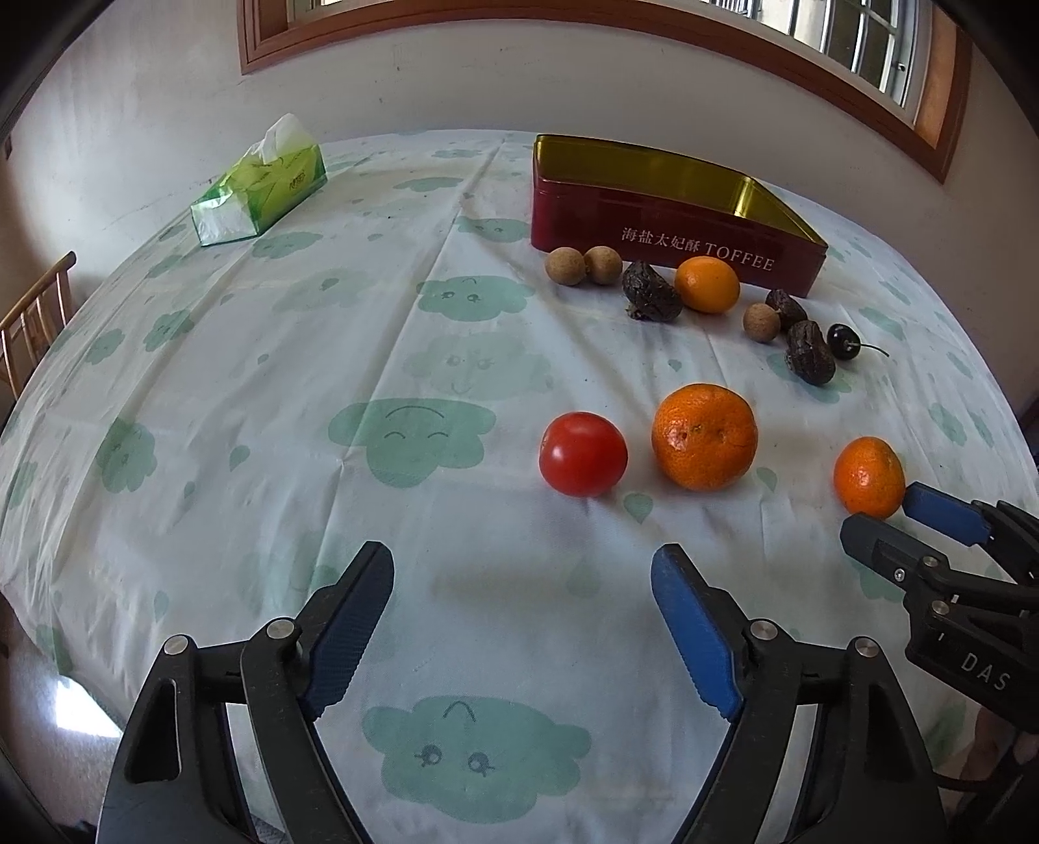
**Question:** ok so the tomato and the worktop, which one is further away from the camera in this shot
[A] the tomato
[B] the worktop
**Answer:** [B] the worktop

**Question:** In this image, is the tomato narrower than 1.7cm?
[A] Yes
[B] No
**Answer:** [B] No

